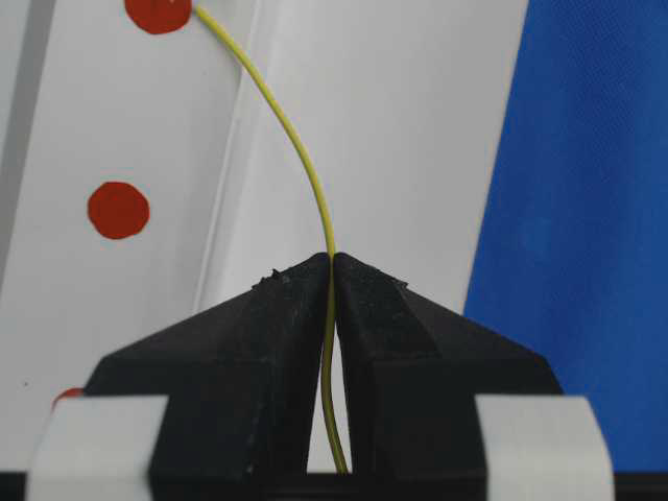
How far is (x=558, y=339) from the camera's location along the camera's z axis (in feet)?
0.757

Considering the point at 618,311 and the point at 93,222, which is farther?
the point at 618,311

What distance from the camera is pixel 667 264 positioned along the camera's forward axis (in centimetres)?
23.2

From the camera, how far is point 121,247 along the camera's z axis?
181 mm

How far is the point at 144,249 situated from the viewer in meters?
0.182

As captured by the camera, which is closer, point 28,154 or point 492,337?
point 492,337

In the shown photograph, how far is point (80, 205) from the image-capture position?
0.178 meters

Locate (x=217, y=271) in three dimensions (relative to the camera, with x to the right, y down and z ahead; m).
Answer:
(-0.032, 0.008, 0.206)

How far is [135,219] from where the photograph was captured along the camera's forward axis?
180mm

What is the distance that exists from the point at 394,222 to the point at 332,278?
2.92 inches

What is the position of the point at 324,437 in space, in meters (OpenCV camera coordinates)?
(0.001, 0.065, 0.225)

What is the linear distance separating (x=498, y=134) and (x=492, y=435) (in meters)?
0.179

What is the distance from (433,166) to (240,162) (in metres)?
0.065

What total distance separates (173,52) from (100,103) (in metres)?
0.024

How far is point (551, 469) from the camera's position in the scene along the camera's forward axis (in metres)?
0.056

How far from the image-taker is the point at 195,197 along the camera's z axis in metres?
0.183

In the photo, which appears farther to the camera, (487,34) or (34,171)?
(487,34)

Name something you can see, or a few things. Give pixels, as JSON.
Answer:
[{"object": "solder", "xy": [304, 157]}]
